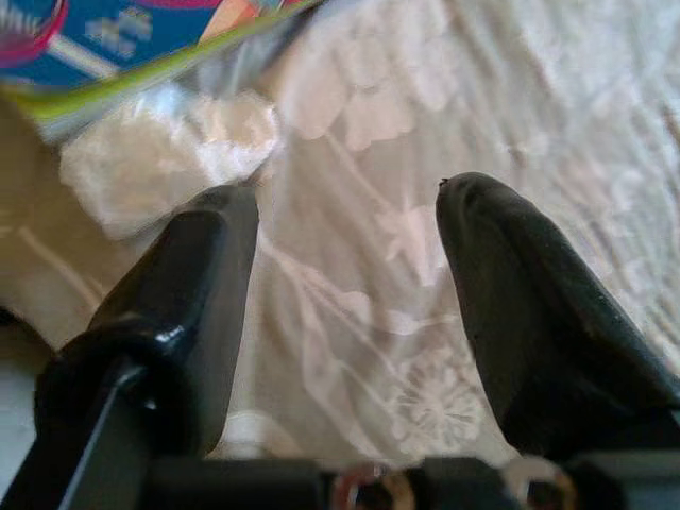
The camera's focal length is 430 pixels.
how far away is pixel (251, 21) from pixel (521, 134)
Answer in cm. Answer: That's roughly 17.4 centimetres.
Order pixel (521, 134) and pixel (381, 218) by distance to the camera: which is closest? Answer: Should be pixel (381, 218).
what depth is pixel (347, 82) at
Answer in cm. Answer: Pixel (347, 82) sits about 22.4 centimetres away.
